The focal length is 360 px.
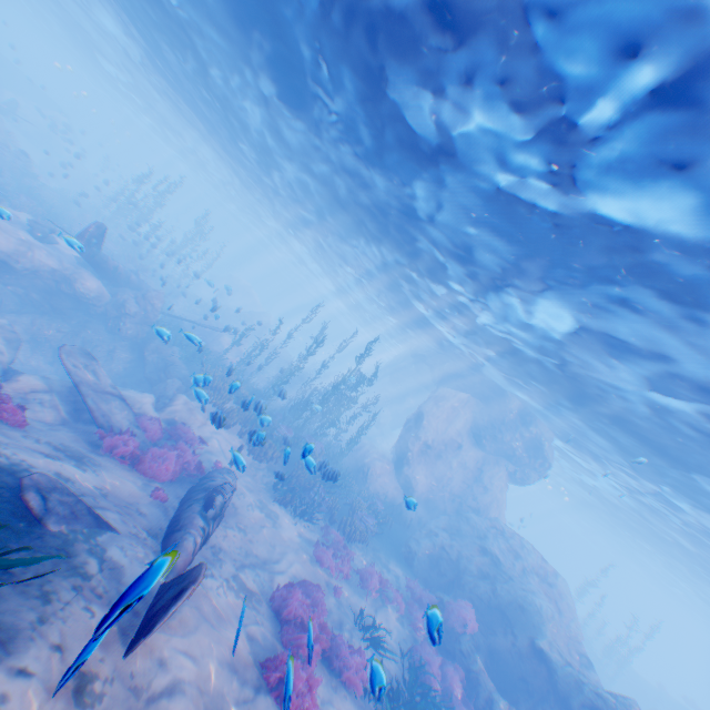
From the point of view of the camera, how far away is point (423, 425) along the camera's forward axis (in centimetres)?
2402

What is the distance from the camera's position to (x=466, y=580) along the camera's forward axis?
16781 millimetres

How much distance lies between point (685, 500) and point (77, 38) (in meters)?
62.3

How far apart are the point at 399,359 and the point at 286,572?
109 ft

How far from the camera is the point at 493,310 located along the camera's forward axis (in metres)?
16.5

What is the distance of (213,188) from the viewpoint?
53656 mm

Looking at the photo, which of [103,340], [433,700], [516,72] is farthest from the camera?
[103,340]

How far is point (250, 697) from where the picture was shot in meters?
5.79

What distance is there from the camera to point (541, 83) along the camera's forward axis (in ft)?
21.9

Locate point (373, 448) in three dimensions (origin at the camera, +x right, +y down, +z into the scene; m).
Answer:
(1.29, 6.58, 24.92)

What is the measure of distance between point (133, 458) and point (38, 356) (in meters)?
12.2

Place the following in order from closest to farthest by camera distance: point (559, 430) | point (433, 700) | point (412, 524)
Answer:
point (433, 700), point (412, 524), point (559, 430)

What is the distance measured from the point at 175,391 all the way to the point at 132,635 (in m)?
14.4

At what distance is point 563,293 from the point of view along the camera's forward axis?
11.5 m

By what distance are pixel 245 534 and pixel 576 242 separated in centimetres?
1319

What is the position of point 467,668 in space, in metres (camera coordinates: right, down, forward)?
(4.07, 11.32, 12.83)

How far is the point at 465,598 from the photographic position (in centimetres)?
1462

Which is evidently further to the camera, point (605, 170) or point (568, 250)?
point (568, 250)

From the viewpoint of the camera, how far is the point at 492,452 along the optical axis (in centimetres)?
2580

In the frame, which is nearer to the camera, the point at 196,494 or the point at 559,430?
the point at 196,494

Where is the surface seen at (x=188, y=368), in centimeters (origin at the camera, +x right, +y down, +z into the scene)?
(-979, 81, 2081)

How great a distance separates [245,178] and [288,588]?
106 feet

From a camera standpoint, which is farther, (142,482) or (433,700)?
(433,700)
